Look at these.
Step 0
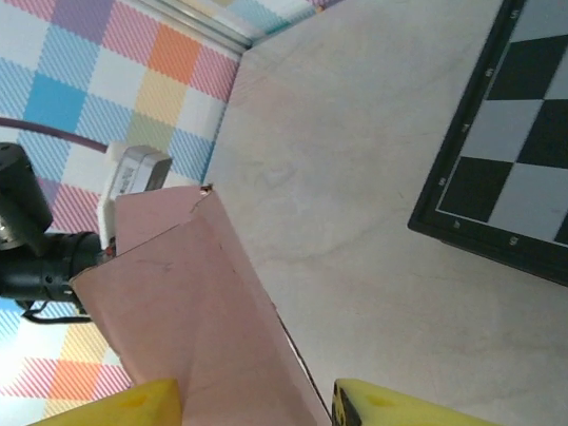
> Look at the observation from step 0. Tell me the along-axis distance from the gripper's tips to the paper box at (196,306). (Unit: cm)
0.7 cm.
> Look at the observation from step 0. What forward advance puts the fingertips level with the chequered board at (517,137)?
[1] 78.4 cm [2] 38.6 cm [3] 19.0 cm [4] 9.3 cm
3
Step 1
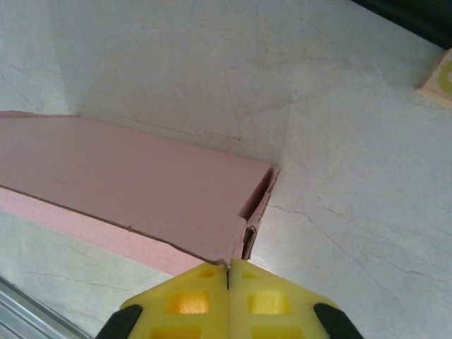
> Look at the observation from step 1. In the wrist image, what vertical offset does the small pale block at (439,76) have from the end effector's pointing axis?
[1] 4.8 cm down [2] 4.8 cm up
2
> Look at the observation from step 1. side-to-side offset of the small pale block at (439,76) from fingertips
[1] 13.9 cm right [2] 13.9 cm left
1
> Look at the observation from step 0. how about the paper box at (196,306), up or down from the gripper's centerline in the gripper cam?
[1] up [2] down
1
